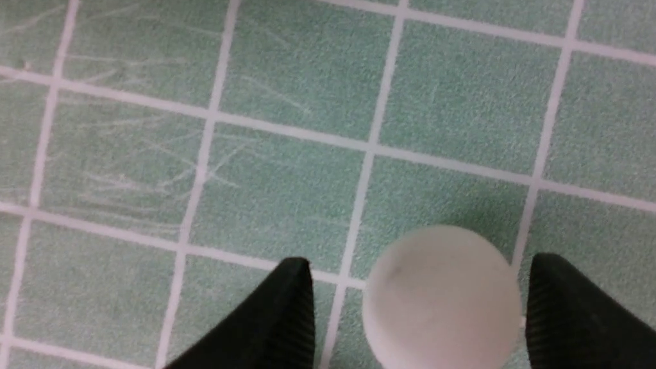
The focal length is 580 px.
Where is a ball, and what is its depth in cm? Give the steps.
Pixel: (441, 292)
Opposite edges: (363, 297), (520, 297)
Apparent size = 520 − 363 = 157 px
Physical size ≈ 3.8 cm
Distance = focal length × physical size / apparent size = 580 × 3.8 / 157 = 14.0 cm
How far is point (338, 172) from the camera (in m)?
0.168
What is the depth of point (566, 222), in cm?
16.5
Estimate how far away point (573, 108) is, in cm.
16.4
